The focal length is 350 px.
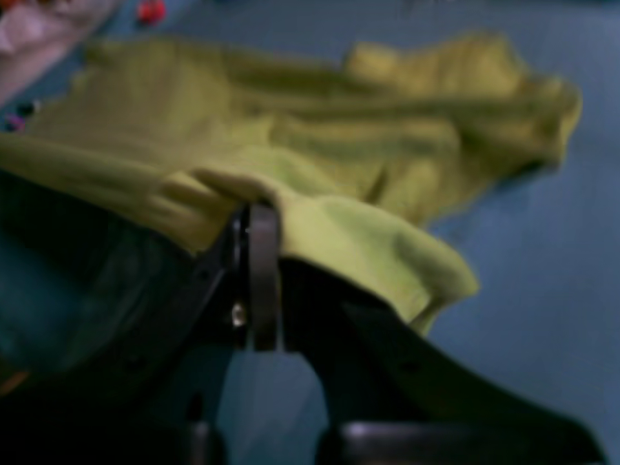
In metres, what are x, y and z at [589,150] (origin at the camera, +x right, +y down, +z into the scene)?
(0.205, -0.061, 0.282)

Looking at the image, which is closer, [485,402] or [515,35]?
[485,402]

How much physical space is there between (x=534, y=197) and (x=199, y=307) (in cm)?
27.7

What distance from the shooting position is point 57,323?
1.018ft

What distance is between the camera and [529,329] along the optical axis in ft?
0.77

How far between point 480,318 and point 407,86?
8.36 inches

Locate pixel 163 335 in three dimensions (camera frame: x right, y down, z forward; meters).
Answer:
(-0.026, 0.019, 0.061)

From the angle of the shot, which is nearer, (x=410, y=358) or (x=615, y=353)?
(x=410, y=358)

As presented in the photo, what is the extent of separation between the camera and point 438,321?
0.25 m

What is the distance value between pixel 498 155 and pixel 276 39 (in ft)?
0.94

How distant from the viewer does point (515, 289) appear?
0.25 meters

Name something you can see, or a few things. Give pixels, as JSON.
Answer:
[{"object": "bunched t-shirt", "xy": [247, 130]}]

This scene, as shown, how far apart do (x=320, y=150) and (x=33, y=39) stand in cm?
62.0

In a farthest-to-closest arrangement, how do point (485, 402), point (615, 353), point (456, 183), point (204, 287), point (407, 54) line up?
1. point (407, 54)
2. point (456, 183)
3. point (615, 353)
4. point (204, 287)
5. point (485, 402)

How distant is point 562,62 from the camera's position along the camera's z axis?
0.32m

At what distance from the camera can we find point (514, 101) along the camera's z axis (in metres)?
0.30

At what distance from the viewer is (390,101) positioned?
1.058 feet

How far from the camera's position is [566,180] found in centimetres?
27.5
